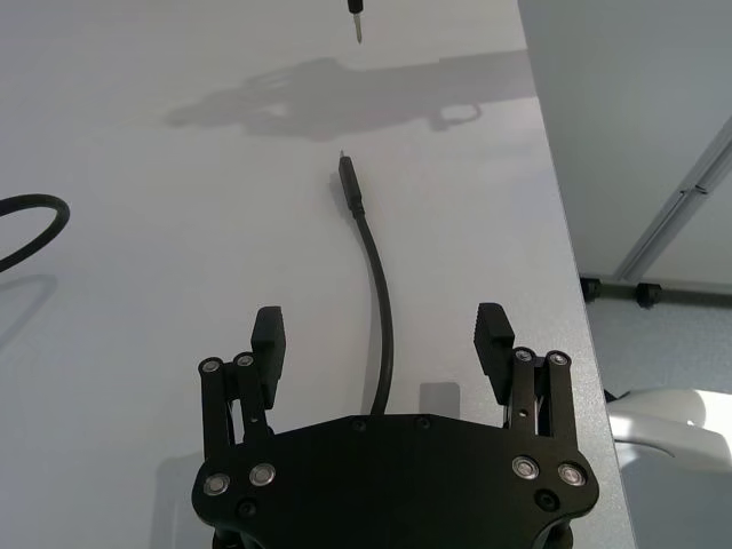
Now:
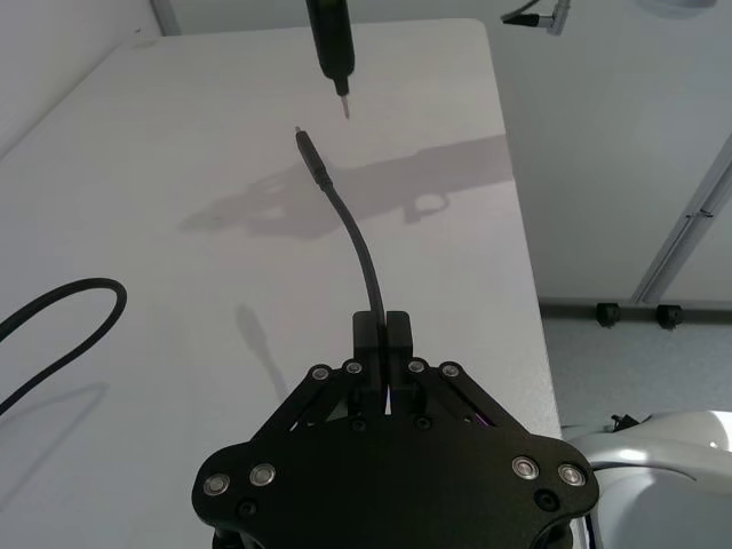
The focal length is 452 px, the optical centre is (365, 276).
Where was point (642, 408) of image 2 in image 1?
[616, 384]
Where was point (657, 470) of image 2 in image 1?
[638, 446]
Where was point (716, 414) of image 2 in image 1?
[699, 393]
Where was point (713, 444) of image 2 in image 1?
[690, 422]
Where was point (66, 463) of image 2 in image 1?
out of view
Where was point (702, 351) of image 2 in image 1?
[677, 332]
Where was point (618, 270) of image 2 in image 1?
[605, 245]
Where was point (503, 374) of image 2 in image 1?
[531, 320]
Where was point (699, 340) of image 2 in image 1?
[675, 320]
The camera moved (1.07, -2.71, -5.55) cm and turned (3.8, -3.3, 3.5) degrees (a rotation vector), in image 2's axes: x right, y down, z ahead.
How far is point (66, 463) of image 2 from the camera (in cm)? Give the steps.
In image 1: out of view, so can't triangulate
Depth by eye ≈ 24.1 cm
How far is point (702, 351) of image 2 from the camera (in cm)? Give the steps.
In image 1: (677, 332)
Lens distortion: small
With the camera's turn undone = (677, 332) rotated by (-3.8, 3.3, -3.5) degrees = (724, 345)
Parallax in x = 724 − 702 = 22 px
Pixels from centre = 724 − 365 = 359 px
Depth = (focal length × move right − pixels from centre × move ahead) ÷ parallax = (452 × 1.07 − 359 × (-5.55)) ÷ 22 = (483.64 − (-1992.45)) ÷ 22 = 2476.09 ÷ 22 = 112.5 cm
